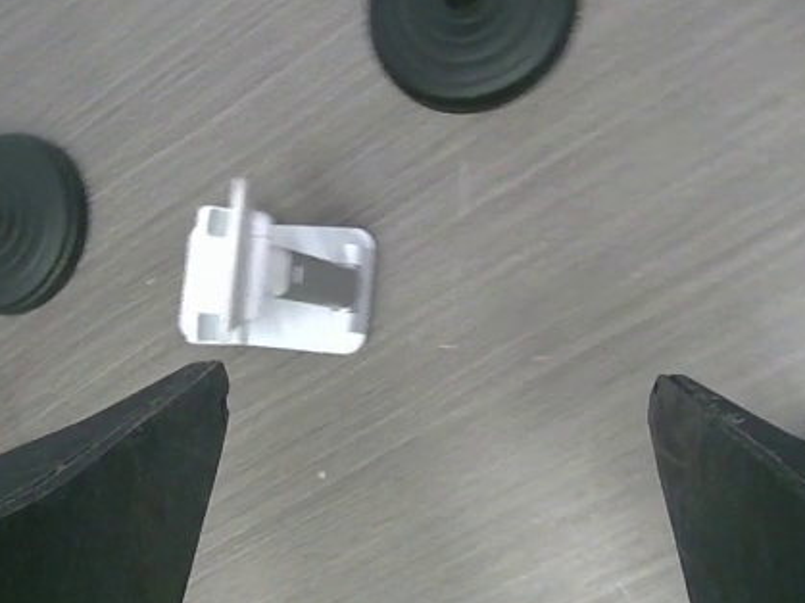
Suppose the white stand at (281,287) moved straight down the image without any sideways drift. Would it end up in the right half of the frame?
no
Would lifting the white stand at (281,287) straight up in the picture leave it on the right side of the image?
no
